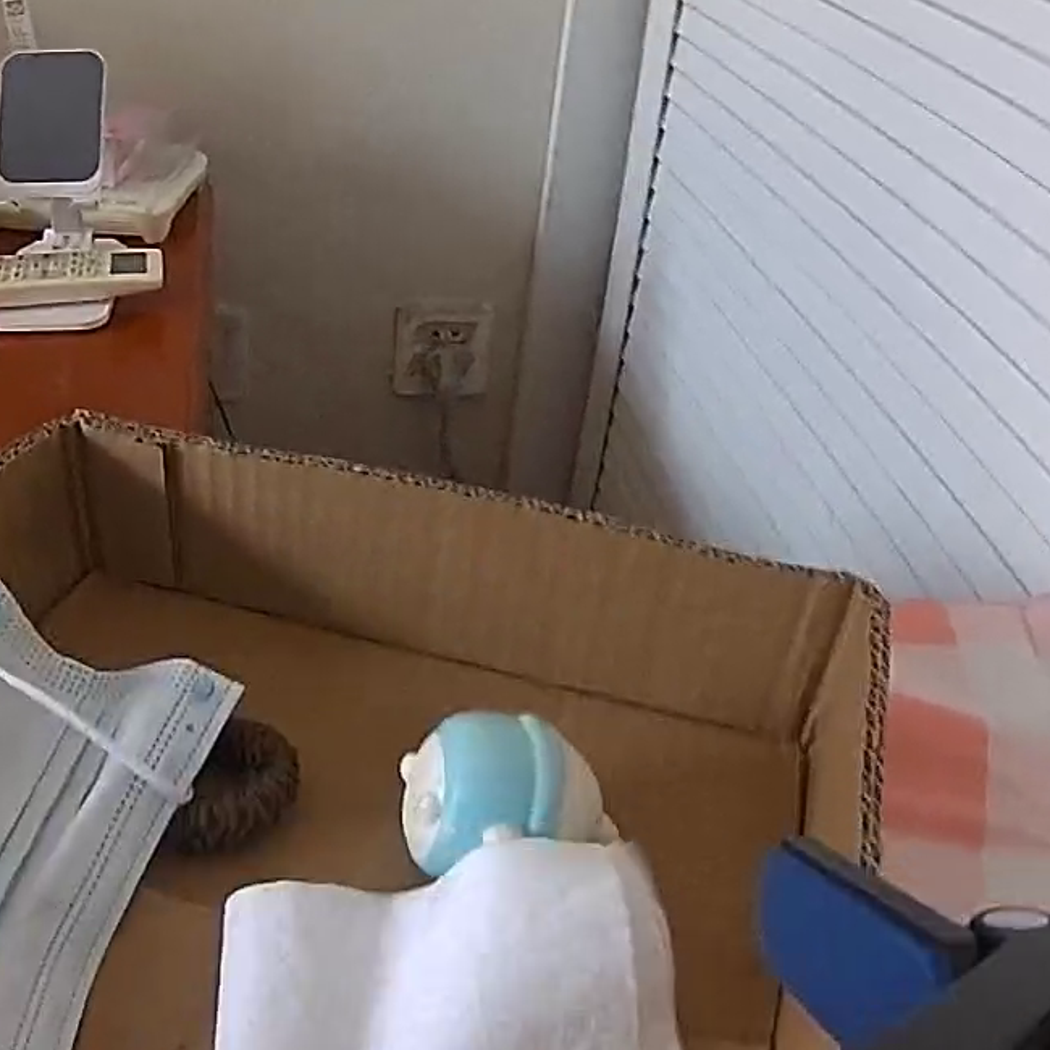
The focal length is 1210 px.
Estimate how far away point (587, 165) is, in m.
0.928
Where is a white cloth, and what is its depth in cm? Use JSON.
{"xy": [485, 1018], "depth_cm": 24.8}
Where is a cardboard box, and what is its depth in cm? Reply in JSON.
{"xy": [719, 690], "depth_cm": 35.0}
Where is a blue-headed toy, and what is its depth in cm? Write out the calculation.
Position in the image: (485, 777)
Edges: (403, 804), (588, 767)
Span in the image = √((588 - 403)² + (804 - 767)²) = 189 px
Actual span ≈ 4.6 cm
Depth = focal length · actual span / span in the image = 1210 · 4.6 / 189 = 29.4 cm
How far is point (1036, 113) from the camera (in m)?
0.424
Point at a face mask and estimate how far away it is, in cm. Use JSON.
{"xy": [63, 763], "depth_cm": 30.7}
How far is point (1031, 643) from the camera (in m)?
0.409
